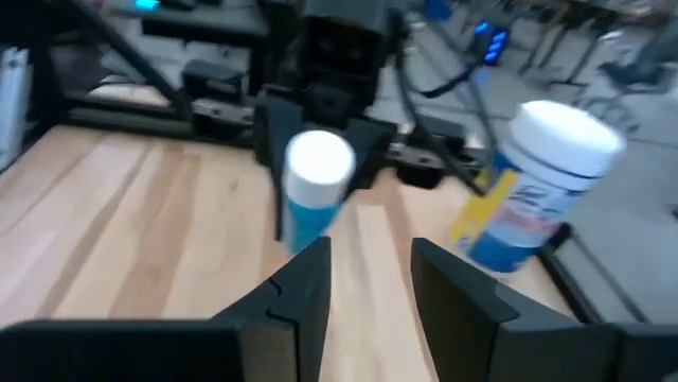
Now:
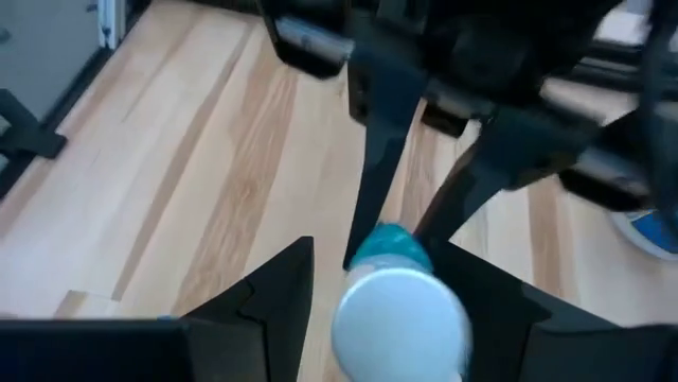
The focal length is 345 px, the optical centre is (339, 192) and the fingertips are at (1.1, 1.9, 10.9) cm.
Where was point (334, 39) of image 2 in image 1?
[236, 108]
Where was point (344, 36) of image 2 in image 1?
[242, 106]
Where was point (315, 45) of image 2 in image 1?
[224, 112]
